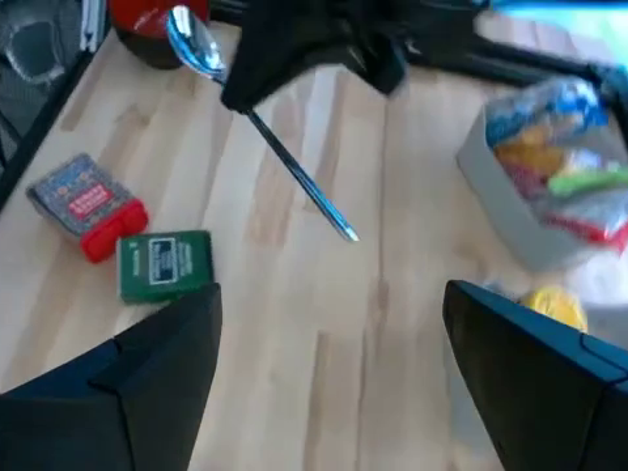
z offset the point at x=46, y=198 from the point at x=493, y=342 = 10.9 in
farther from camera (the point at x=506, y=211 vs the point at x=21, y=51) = the point at x=21, y=51
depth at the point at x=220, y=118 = 19.8 in
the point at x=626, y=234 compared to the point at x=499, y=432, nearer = the point at x=499, y=432
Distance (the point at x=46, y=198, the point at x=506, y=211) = 18.0 in
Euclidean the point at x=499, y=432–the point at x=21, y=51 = 51.9 in
